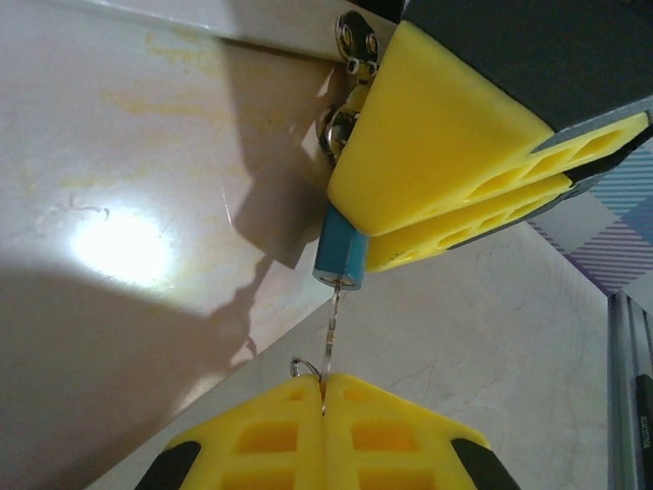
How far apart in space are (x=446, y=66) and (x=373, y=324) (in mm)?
235

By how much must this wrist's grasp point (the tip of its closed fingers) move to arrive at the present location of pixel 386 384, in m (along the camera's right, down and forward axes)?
(0.042, 0.054, 0.166)

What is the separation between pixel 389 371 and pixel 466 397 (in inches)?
2.73

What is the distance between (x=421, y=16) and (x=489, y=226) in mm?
61

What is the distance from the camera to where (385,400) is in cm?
7.7

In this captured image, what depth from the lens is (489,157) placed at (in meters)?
0.070

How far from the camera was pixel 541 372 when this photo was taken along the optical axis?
0.360 meters

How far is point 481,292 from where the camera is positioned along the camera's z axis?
39.7 cm

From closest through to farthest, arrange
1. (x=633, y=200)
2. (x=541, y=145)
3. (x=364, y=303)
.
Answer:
1. (x=541, y=145)
2. (x=364, y=303)
3. (x=633, y=200)

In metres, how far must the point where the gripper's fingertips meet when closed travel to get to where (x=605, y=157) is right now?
0.097

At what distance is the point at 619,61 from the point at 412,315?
26.2 cm

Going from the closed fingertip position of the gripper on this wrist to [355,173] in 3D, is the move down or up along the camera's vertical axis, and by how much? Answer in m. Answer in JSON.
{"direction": "up", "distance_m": 0.050}

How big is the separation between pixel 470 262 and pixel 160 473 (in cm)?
41.4

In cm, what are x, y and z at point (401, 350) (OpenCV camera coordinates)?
(5.8, 7.4, 28.6)

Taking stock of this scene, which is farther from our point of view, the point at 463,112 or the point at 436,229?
the point at 436,229

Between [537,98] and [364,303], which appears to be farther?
[364,303]

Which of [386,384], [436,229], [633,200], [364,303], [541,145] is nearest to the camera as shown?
[541,145]

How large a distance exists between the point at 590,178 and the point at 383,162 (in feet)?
0.220

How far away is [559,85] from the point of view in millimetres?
70

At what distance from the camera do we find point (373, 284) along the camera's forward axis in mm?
319

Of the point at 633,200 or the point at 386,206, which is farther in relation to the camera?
the point at 633,200

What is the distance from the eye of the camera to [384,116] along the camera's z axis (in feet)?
0.257

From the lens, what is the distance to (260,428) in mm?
72

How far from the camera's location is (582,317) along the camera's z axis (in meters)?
0.482

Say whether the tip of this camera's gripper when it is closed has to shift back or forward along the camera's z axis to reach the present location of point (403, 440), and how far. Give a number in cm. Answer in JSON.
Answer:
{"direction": "back", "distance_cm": 2.1}

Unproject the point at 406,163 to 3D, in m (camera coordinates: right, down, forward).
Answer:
(0.017, -0.016, 0.078)

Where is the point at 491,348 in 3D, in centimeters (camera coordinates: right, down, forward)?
(14.8, 8.8, 34.5)
